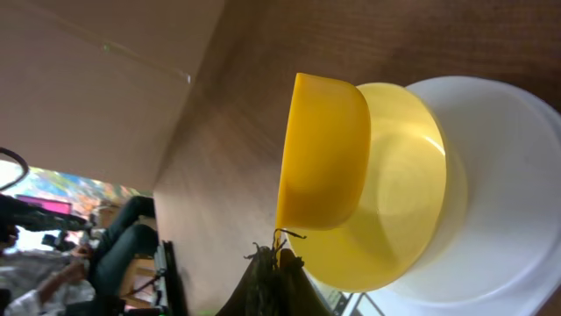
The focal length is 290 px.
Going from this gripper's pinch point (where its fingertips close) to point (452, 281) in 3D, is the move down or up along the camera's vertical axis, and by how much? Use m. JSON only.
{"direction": "down", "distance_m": 0.031}

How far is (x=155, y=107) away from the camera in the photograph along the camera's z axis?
2.806ft

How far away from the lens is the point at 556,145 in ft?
0.43

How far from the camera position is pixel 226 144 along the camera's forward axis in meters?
0.54

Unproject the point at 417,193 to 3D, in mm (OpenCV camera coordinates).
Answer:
(85, 22, 173)

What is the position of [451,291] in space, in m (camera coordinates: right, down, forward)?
(0.093, 0.072, 0.151)

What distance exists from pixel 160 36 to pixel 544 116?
0.85 metres

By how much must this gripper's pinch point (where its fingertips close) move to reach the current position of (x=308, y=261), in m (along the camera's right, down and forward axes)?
(0.019, 0.030, 0.084)

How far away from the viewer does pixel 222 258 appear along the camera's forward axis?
43.6cm

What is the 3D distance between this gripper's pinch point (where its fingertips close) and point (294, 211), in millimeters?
24

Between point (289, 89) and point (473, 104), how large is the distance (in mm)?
271

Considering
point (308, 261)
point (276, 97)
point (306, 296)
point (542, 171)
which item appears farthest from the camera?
point (276, 97)

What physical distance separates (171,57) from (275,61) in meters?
0.48

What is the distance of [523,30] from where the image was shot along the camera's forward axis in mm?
187

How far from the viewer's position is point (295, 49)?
1.389 feet

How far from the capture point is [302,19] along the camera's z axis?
429mm

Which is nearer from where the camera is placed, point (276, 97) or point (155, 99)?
point (276, 97)

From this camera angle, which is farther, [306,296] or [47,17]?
[47,17]

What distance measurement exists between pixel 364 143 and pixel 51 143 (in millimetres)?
944

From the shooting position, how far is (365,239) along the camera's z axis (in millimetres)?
192

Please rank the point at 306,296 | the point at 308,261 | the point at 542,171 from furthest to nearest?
the point at 308,261 > the point at 542,171 > the point at 306,296

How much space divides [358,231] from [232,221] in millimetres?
278

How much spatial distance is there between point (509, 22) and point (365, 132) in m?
0.17

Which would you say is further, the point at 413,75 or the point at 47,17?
the point at 47,17

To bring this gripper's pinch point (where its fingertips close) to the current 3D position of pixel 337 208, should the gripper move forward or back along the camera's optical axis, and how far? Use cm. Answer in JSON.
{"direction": "forward", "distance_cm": 1.9}

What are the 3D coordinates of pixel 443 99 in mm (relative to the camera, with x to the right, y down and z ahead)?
(103, -36, 176)

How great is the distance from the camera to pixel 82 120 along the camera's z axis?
31.17 inches
